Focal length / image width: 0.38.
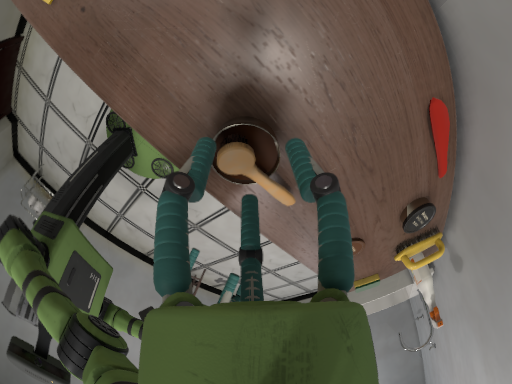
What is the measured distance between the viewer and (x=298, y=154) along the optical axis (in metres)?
0.11

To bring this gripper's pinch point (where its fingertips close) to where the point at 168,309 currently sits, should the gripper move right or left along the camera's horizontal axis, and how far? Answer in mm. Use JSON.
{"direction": "left", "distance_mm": 18}

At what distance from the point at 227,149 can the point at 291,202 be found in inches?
5.32

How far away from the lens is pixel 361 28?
0.13 meters

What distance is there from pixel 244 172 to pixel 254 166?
13 millimetres

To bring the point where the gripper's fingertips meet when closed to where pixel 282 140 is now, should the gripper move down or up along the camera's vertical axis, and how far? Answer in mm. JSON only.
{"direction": "up", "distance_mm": 52}

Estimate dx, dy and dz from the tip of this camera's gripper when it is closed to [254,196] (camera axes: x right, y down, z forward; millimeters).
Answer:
(2, 15, 25)

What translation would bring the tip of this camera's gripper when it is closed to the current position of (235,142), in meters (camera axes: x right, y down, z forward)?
(-0.016, -0.036, 0.051)

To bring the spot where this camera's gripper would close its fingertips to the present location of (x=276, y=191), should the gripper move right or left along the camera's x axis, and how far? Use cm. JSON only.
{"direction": "right", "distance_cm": 3.0}

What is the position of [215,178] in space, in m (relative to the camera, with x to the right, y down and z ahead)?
(-0.058, -0.019, 0.271)

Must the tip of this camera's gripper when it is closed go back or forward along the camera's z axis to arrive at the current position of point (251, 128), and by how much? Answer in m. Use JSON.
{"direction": "forward", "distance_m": 0.069}

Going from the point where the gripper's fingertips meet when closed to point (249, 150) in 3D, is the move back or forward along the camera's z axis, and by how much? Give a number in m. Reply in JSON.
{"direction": "forward", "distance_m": 0.053}

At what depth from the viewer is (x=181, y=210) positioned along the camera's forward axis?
0.07 metres

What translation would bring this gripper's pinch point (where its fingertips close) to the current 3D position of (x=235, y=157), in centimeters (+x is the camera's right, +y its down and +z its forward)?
(-1.6, -2.2, 5.5)

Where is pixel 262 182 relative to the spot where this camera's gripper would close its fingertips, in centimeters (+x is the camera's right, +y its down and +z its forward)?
(1.1, 0.0, 9.5)

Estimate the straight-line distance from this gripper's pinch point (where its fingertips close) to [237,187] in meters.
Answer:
0.15

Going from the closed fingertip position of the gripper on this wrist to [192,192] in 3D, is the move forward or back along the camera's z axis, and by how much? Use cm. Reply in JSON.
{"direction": "back", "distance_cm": 4.7}

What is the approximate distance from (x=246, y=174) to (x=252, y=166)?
14 mm

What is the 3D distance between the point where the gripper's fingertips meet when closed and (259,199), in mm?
171

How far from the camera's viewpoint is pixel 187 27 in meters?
0.14
